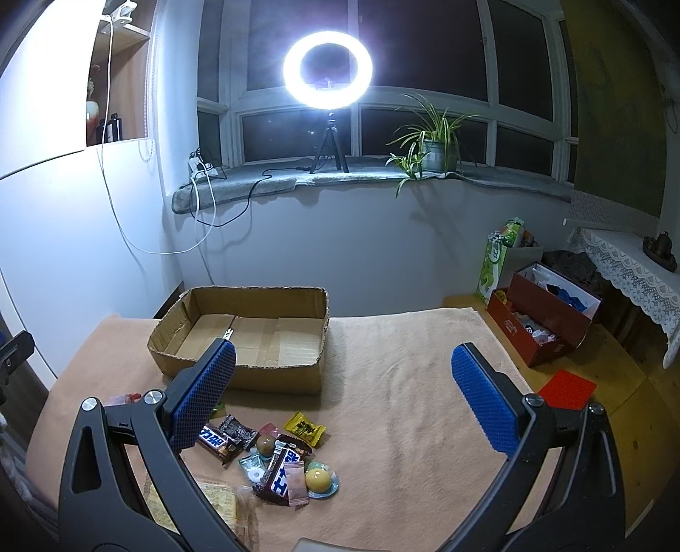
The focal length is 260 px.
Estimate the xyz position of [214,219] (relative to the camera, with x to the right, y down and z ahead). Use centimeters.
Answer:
(-40.3, -15.3, 75.2)

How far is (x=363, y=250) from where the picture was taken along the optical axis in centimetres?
82.3

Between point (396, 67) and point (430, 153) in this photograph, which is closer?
point (430, 153)

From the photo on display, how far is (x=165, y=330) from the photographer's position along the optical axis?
0.339m

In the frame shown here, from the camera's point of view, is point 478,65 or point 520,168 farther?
point 520,168

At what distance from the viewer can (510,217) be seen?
78.9 cm

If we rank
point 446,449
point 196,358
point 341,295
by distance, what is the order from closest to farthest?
point 446,449, point 196,358, point 341,295

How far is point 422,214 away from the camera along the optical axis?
0.781 meters

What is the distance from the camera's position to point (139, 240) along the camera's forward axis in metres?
0.588

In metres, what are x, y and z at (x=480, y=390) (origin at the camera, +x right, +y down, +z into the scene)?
(0.052, 0.046, 0.081)

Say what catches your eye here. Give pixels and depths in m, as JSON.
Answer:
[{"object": "green carton", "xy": [495, 263], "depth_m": 0.793}, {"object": "yellow candy", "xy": [304, 429], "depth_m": 0.253}, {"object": "red box", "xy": [543, 322], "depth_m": 0.597}, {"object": "empty cardboard box", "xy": [251, 374], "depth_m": 0.278}, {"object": "round yellow sweet", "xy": [319, 480], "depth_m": 0.191}, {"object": "pink sachet", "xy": [295, 482], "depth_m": 0.185}]

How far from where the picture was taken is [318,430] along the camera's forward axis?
252 mm

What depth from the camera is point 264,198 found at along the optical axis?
0.738 m

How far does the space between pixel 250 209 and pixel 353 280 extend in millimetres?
401

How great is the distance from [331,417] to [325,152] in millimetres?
763

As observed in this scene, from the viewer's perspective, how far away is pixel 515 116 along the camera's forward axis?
1.248 m

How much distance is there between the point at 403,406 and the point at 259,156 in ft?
4.912

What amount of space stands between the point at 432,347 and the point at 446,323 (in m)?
0.066
